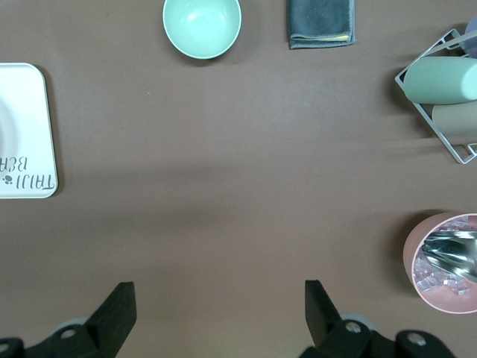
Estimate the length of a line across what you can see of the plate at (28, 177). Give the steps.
Real size ≈ 26.8 cm
Opposite edges: (28, 64), (28, 198)
Size in pixels = 198 - 64 = 134 px
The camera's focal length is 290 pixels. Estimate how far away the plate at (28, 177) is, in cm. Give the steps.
Distance from the camera = focal length × real size / size in pixels = 290 × 26.8 / 134 = 58.0 cm
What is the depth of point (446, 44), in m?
0.509
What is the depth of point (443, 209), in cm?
60.0
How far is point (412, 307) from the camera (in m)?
0.641
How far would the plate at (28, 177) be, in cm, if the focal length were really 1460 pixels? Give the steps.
Distance from the camera = focal length × real size / size in pixels = 1460 × 26.8 / 134 = 292.0 cm
